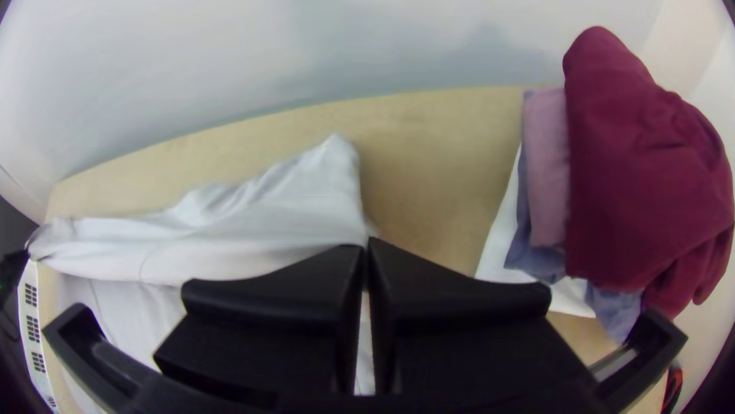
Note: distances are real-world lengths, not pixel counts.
Measure how far the point at <485, 234> and the point at <342, 32> are from each other.
Approx. 261 mm.

Measure how far the point at <473, 211> and the point at <430, 27> are from each other.
Approx. 222 mm.

Measure how far the point at <509, 255> and the point at <171, 18> are from each other.
Approx. 394 mm.

Identify whichever of the point at <430, 27> and the point at <485, 234> lies farther from the camera.
The point at <430, 27>.

Range to the point at <342, 32>?
Approx. 271 mm.

